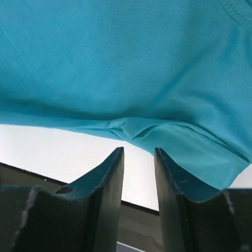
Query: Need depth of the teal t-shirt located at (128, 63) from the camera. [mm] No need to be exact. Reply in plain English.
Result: 219 millimetres from the camera.
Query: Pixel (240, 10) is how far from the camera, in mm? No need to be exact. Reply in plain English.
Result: Its depth is about 158 millimetres.
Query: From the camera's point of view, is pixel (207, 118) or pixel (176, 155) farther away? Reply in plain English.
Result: Pixel (176, 155) is the farther one.
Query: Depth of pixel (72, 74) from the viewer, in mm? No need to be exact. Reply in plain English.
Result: Depth: 254 millimetres.
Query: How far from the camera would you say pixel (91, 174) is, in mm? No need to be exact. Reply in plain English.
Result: Estimated at 95 millimetres.
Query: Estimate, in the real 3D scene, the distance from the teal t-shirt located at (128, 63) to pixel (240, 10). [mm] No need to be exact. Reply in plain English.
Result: ~111 millimetres
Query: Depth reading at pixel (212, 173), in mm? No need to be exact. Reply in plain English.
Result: 241 millimetres.
